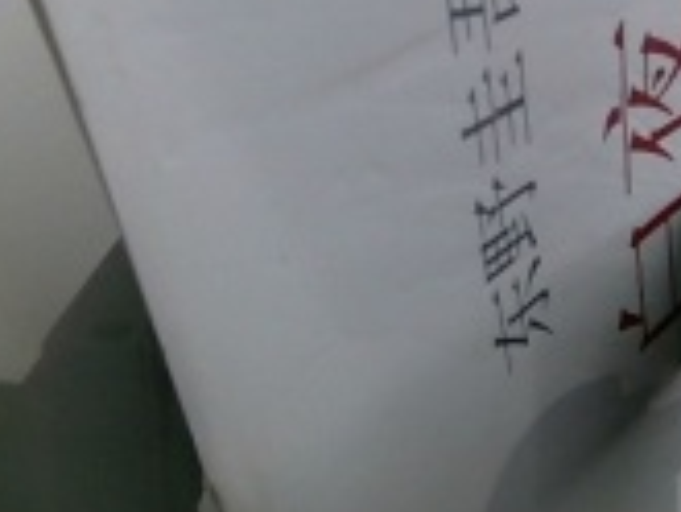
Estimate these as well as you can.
Q: What distance separates the spot at (295, 167) from the camera, in centimeters? Reply in plain English.
A: 6.2 cm or so.
Q: The spot at (654, 324) vs the spot at (51, 456), which is nearer the lens? Reply in plain English.
A: Pretty sure it's the spot at (51, 456).
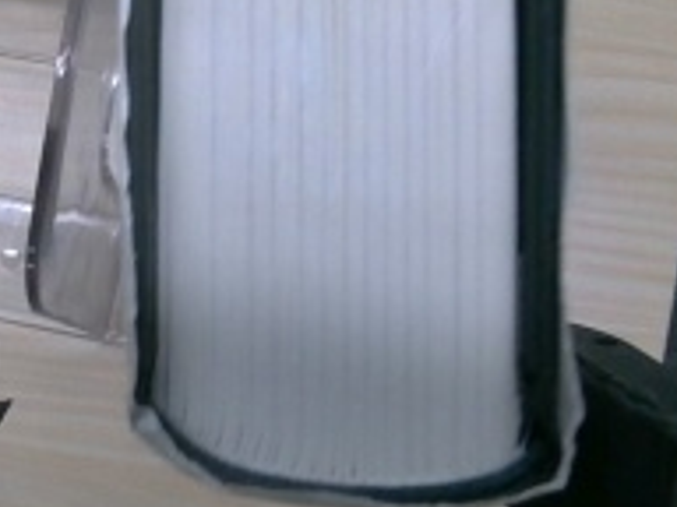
Q: What distance separates the spot at (608, 297) from the camera, in centimeters? Reply in plain English.
A: 30.2 cm or so.
Q: The spot at (22, 121) vs the spot at (498, 466), which is nearer the lens? Reply in plain English.
A: Pretty sure it's the spot at (498, 466).
